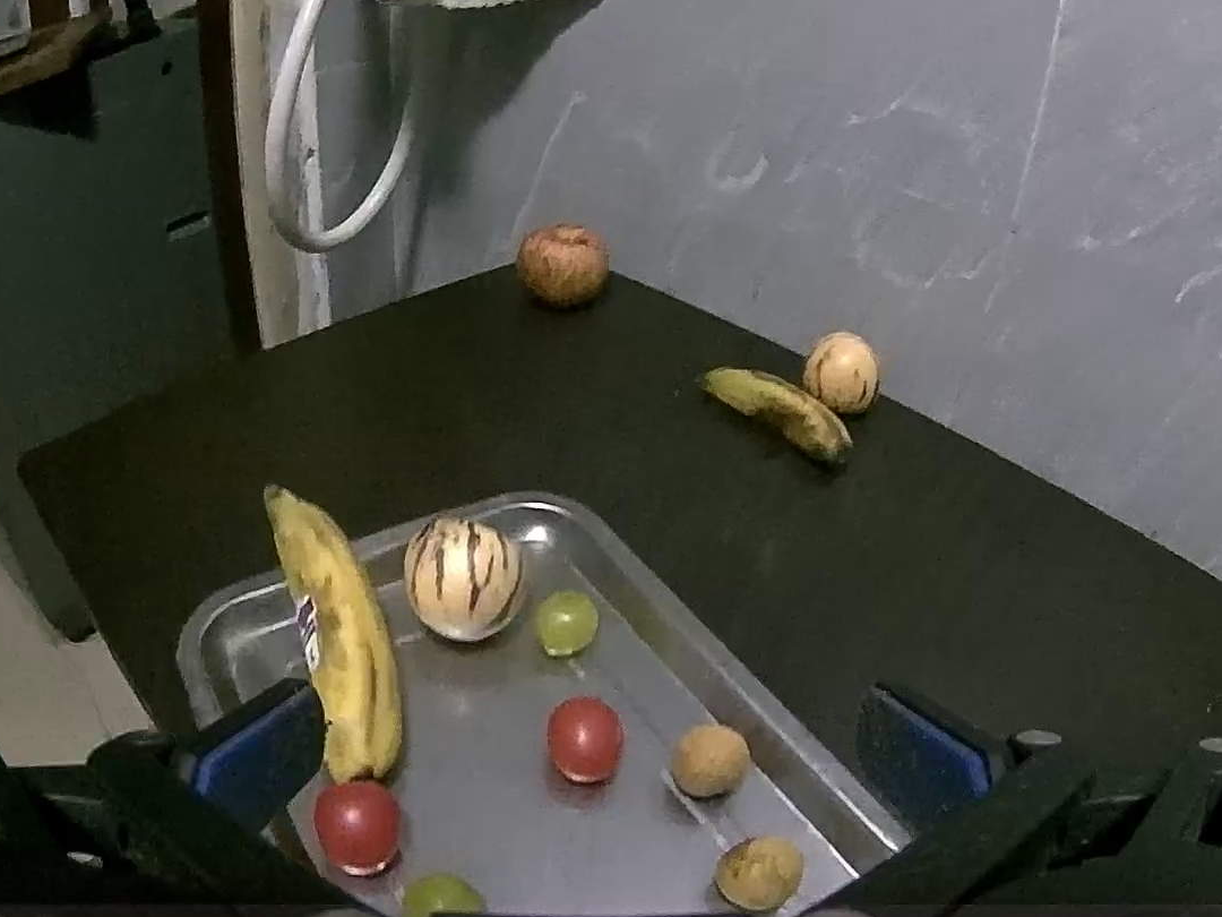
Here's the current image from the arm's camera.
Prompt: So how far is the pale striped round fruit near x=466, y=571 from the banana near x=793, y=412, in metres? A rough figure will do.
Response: Around 0.24 m

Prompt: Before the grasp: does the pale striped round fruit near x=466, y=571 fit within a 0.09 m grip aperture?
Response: Yes

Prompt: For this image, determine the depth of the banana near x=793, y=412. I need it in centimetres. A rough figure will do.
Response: Around 49 cm

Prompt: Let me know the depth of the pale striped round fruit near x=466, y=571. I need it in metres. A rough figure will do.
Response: Around 0.33 m

